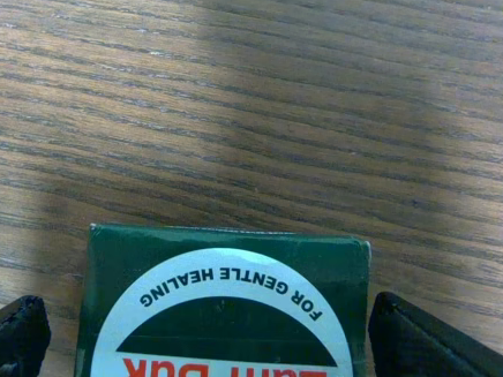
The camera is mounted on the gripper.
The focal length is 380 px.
How far off are the gripper fingertips from the green Zam-Buk box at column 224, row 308 (cm)? -> 1.7 centimeters
